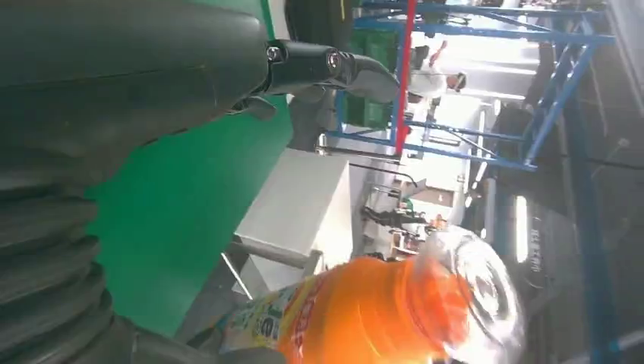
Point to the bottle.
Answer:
(380, 311)

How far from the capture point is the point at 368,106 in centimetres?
284.8
